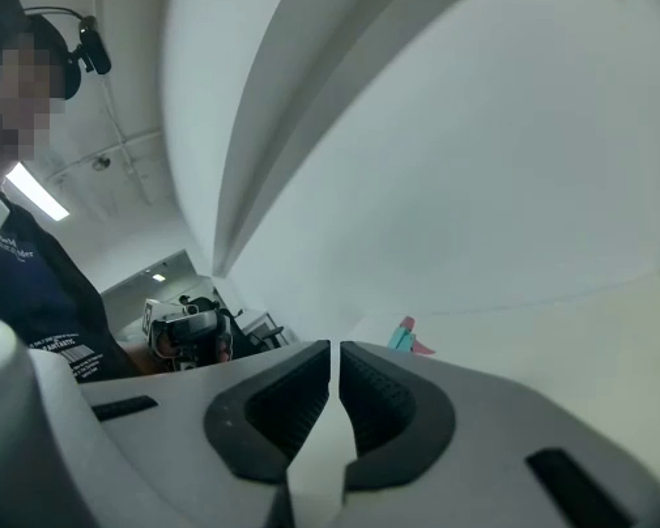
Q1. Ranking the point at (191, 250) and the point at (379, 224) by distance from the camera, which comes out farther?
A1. The point at (191, 250)

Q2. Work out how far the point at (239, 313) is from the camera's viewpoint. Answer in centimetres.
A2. About 281.0 cm

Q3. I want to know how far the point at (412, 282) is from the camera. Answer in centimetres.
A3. About 49.8 cm

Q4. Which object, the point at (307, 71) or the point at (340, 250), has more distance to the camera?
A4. The point at (340, 250)

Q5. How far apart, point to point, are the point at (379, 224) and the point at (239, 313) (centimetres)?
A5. About 288.7 cm

